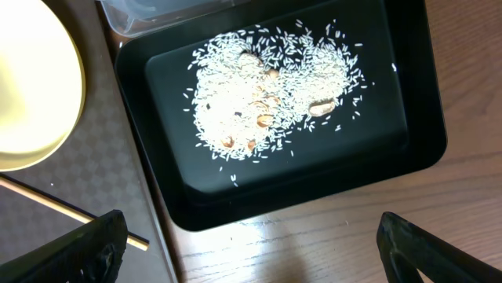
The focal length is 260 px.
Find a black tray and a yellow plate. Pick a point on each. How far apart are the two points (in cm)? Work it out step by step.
Black tray: at (387, 144), depth ≈ 27.3 cm
Yellow plate: at (42, 81), depth ≈ 25.9 cm
Offset in the image plane ≈ 36.7 cm
Depth offset = 27.3 − 25.9 = 1.4 cm
Straight-line distance = √(offset in the image plane² + depth offset²) = √(36.7² + 1.4²) = 36.7 cm
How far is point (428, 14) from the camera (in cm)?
25.2
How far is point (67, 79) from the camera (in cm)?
25.9
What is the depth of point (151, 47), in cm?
24.1
